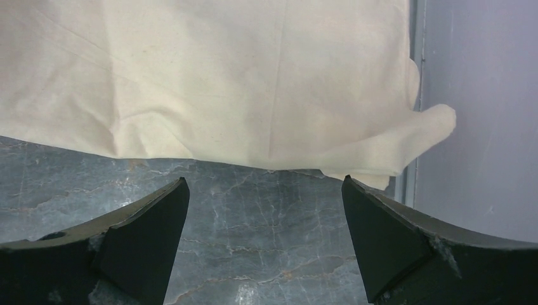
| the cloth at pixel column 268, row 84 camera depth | 22.8 centimetres. |
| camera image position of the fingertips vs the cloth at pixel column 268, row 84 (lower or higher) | Lower. |
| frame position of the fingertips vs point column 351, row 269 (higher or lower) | Higher. |
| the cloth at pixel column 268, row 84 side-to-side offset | Right 0.2 centimetres. |
